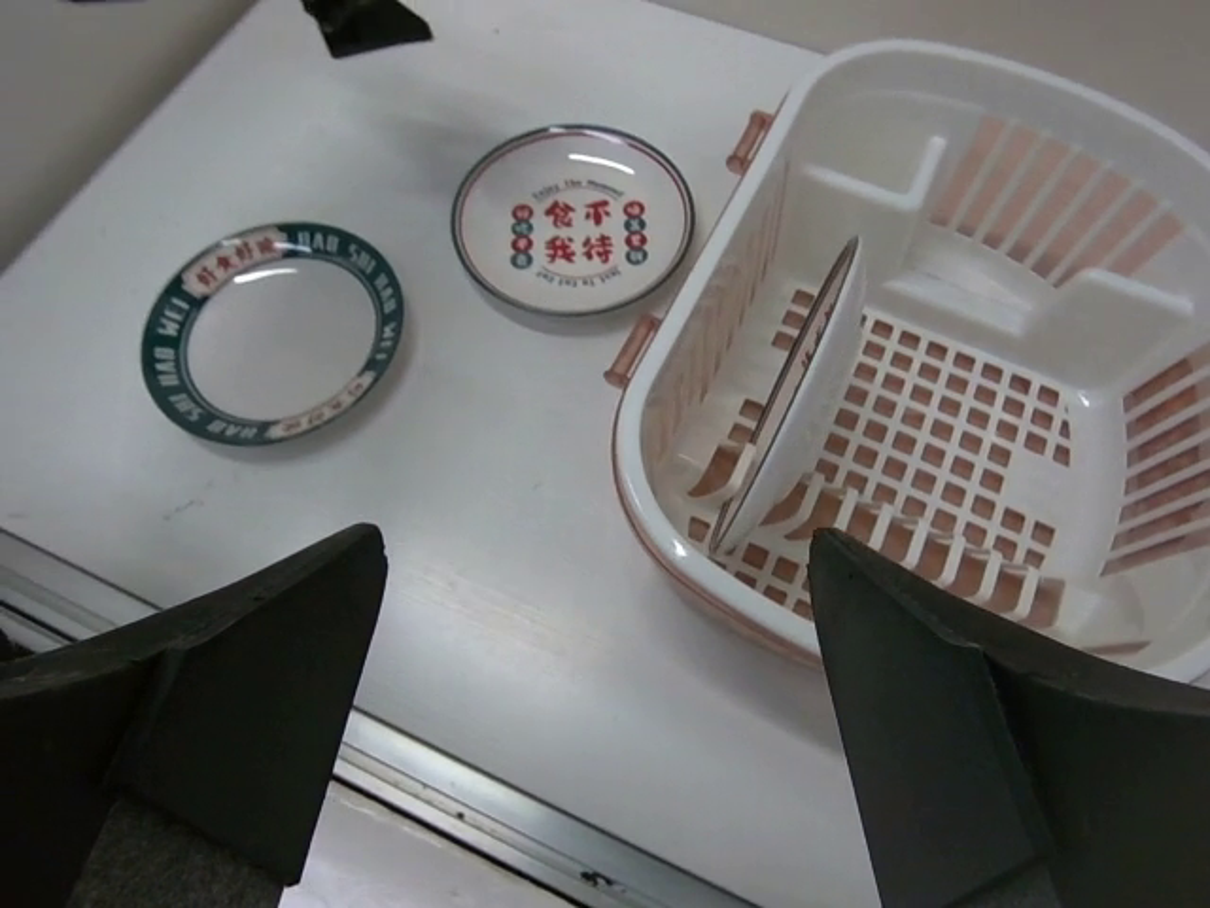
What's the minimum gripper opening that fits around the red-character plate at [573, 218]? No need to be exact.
20 cm
